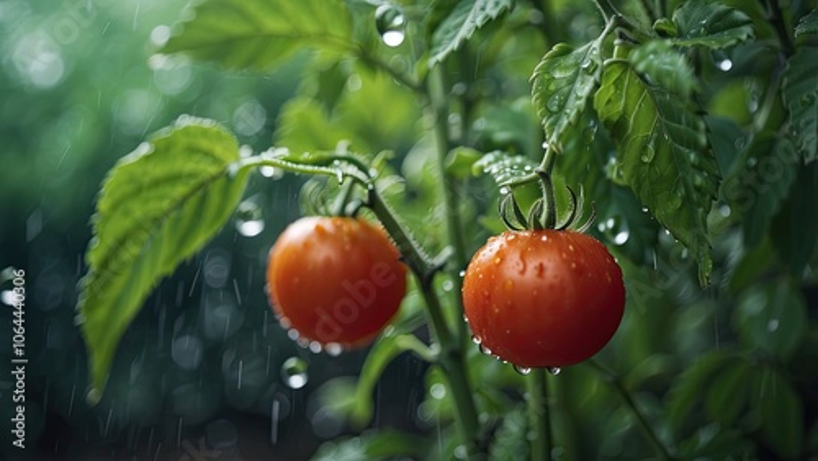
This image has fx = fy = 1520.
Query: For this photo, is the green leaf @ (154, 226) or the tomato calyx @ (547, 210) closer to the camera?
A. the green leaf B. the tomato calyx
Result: B
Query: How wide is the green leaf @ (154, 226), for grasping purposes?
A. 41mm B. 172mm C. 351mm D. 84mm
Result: A
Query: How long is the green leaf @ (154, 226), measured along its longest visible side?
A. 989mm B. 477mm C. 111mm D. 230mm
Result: C
